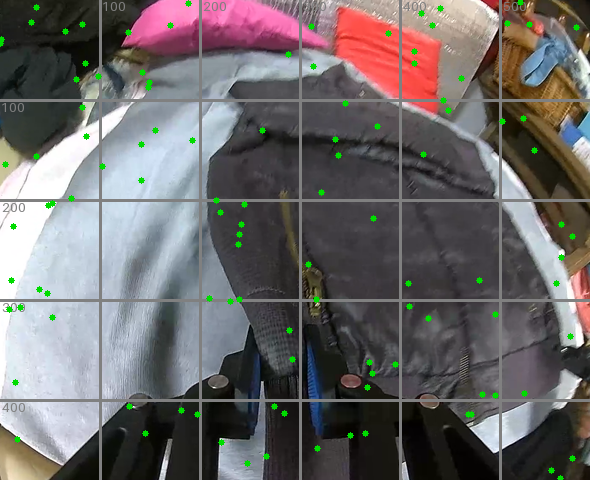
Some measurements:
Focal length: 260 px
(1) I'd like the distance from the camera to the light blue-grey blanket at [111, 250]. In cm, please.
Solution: 19.5
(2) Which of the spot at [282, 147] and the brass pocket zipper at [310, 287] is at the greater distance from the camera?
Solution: spot at [282, 147]
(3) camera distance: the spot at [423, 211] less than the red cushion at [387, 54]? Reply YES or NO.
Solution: YES
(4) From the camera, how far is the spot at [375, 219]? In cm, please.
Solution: 26.7
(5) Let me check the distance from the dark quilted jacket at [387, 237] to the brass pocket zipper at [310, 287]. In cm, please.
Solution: 11.3
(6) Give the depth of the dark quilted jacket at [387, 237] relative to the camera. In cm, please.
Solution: 25.5
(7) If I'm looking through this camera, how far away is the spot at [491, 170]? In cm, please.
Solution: 55.9
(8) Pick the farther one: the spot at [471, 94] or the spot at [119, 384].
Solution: spot at [471, 94]
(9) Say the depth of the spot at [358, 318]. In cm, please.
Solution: 19.1
